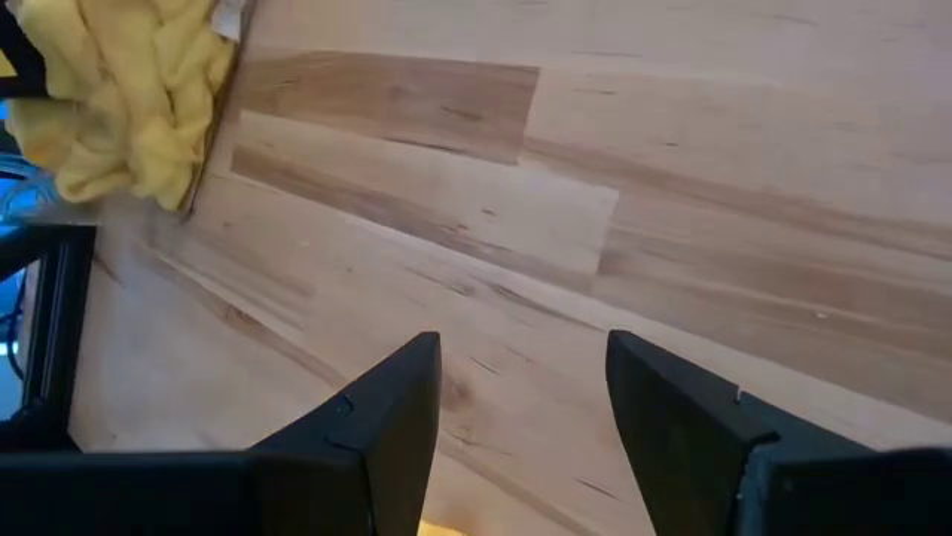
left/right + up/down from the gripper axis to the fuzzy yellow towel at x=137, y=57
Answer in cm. Move 23.8 centimeters to the left and 7.6 centimeters up.
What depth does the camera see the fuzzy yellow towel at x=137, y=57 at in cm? Around 31.1 centimeters.
